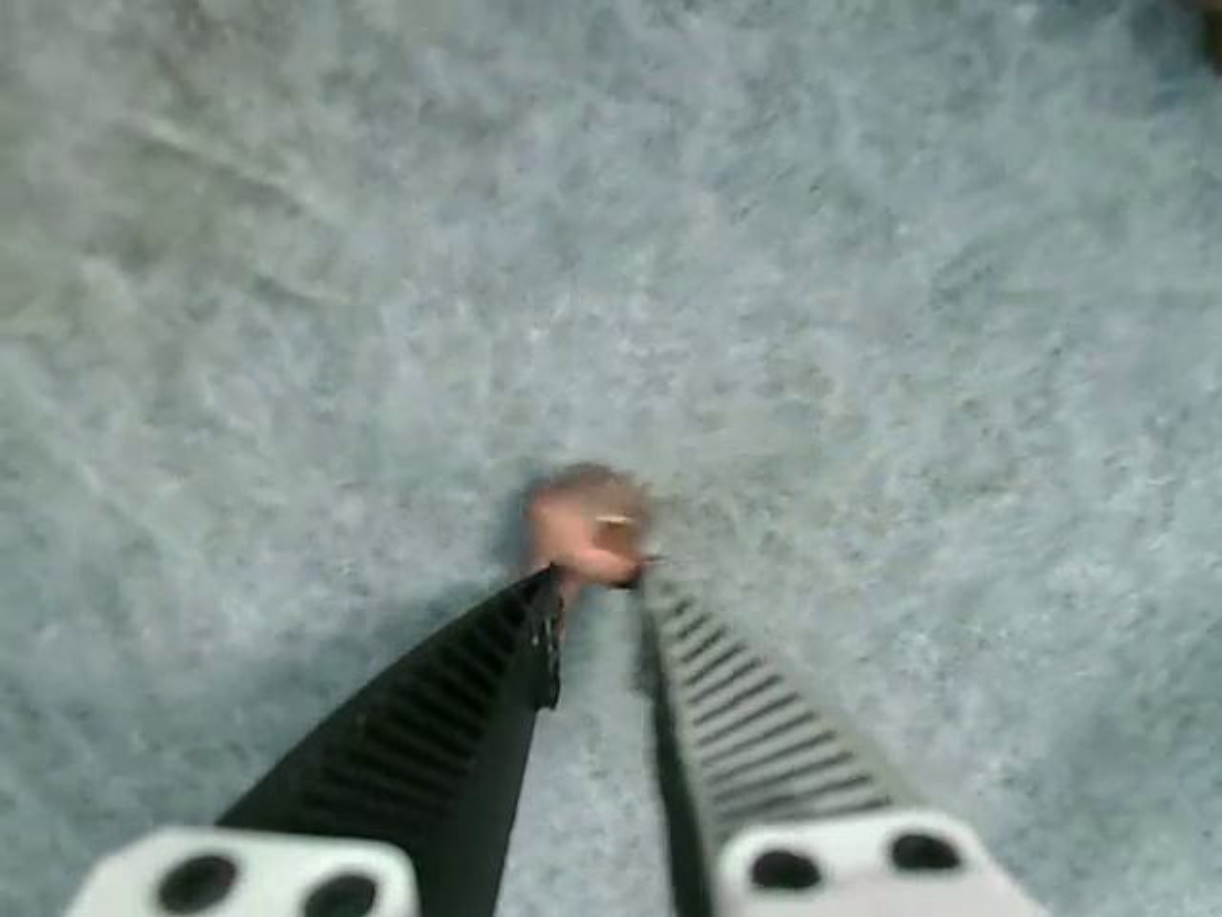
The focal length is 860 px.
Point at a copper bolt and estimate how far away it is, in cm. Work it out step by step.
Location: (587, 526)
Endpoints: (524, 532), (650, 532)
Span in the image = 650 − 524 = 126 px
Actual span ≈ 1.9 cm
Distance = focal length × actual span / span in the image = 860 × 1.9 / 126 = 13.0 cm
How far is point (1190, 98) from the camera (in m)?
0.123
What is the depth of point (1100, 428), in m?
0.144
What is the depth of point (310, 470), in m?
0.119
